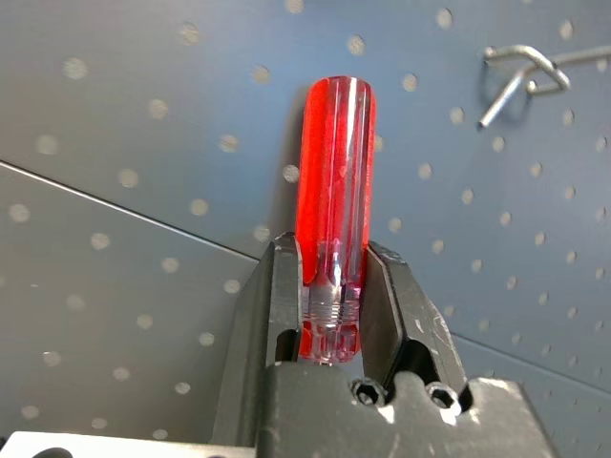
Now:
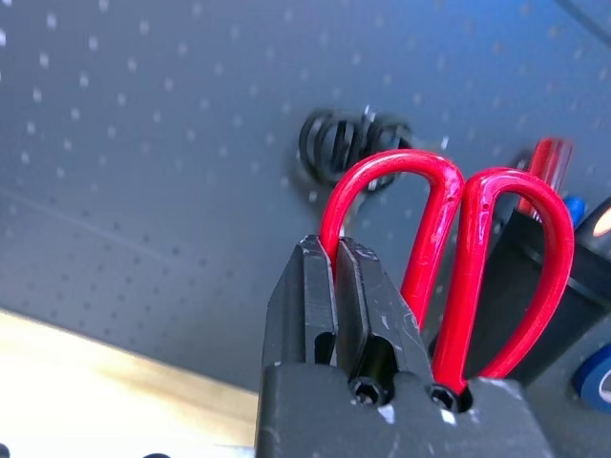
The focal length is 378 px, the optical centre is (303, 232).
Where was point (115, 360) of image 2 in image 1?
out of view
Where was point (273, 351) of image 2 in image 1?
on the gripper
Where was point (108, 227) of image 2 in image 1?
out of view
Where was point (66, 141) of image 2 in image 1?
out of view
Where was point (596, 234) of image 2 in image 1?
out of view
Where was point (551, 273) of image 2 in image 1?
out of view
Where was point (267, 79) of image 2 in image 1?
out of view
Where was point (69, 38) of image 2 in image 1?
out of view
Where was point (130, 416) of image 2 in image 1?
out of view
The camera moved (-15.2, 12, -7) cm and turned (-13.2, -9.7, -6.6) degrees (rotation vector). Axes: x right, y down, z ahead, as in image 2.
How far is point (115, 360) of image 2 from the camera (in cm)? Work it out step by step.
Same point in image 1: out of view, so can't triangulate
Depth by eye ≈ 35.8 cm
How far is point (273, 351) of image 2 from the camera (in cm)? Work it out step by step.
Same point in image 1: it moves with the camera, so can't triangulate
Depth by eye ≈ 7.9 cm
